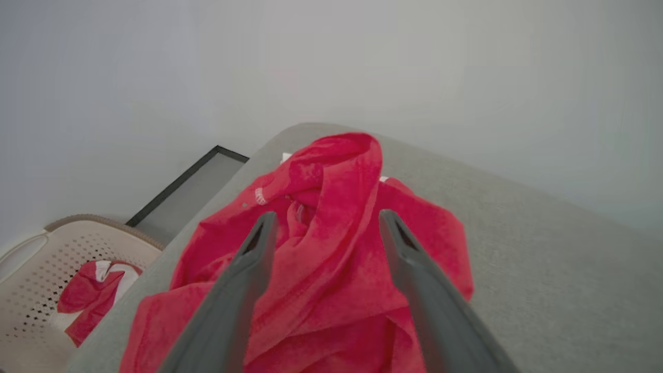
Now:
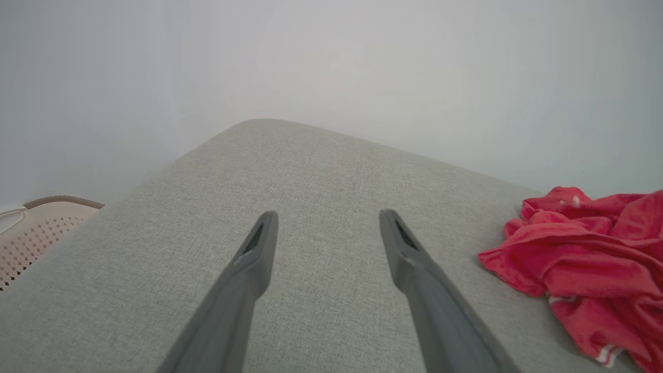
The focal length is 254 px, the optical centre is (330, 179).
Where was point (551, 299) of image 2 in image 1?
out of view
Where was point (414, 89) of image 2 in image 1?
[536, 106]
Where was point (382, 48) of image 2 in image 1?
[501, 43]
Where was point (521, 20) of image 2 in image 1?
out of view
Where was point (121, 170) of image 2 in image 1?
[149, 168]
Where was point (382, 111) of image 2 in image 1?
[478, 129]
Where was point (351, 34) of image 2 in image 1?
[456, 18]
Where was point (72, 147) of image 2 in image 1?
[89, 154]
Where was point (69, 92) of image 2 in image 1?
[77, 91]
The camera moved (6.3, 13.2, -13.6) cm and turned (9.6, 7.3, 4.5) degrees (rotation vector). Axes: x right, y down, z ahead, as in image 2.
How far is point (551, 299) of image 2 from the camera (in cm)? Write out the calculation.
Match in image 1: out of view, so can't triangulate
Estimated depth ≈ 22.2 cm
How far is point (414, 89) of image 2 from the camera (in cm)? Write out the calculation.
Match in image 1: (536, 106)
Lens distortion: too large to triangulate
Estimated depth ≈ 54.3 cm
